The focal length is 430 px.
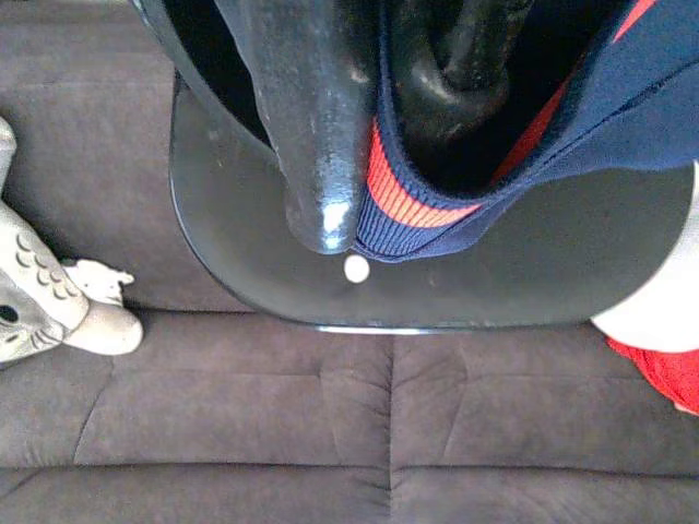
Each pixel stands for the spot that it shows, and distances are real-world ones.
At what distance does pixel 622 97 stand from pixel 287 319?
0.966 ft

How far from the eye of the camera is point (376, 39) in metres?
0.06

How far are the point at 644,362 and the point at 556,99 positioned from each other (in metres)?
0.98

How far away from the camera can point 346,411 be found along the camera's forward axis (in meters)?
0.88

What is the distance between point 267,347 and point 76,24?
0.62m

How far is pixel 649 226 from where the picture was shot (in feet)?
1.11

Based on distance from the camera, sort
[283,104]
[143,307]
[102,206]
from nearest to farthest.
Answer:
1. [283,104]
2. [102,206]
3. [143,307]

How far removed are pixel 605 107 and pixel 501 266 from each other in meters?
0.28

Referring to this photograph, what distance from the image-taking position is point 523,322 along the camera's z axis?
1.099ft

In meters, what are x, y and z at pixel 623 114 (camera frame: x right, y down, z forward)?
(0.042, -0.023, 0.067)

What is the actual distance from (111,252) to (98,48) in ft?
1.06

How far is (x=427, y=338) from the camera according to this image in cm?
92.0

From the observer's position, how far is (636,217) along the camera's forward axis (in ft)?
1.10

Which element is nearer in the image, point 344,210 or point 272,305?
point 344,210

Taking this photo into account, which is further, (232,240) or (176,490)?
(176,490)

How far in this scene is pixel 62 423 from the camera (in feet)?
2.81

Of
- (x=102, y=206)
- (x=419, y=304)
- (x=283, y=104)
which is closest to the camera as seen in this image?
(x=283, y=104)

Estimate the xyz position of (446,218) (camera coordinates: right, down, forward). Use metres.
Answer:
(0.016, -0.008, 0.072)

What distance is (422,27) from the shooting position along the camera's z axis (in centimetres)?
5.9

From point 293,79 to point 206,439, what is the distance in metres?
0.92

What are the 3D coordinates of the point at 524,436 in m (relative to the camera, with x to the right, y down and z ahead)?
(0.349, 0.335, 0.860)

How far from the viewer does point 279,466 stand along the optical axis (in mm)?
853

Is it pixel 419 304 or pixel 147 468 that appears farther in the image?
pixel 147 468
